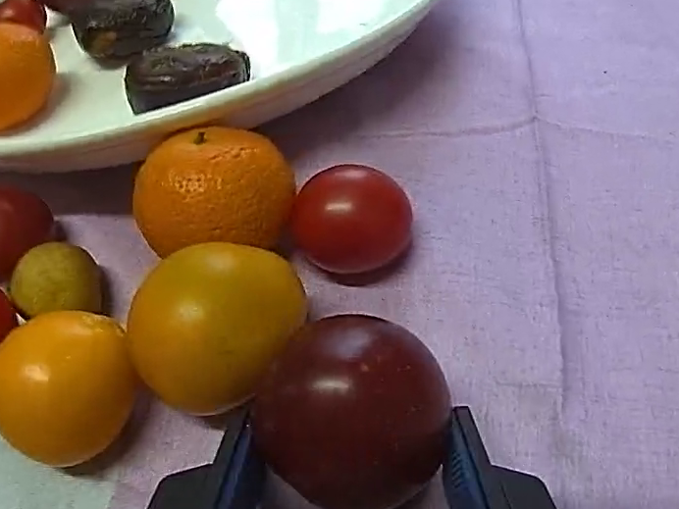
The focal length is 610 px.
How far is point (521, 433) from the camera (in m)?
0.128
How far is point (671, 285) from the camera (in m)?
0.145
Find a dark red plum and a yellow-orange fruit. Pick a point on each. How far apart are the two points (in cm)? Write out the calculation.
Dark red plum: at (351, 413), depth ≈ 10.2 cm
Yellow-orange fruit: at (216, 325), depth ≈ 12.0 cm
Difference in the image plane ≈ 3.1 cm
Depth difference = 12.0 - 10.2 = 1.8 cm
Straight-line distance = sqrt(difference in the image plane^2 + depth difference^2) = sqrt(3.1^2 + 1.8^2) = 3.6 cm
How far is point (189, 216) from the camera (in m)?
0.143
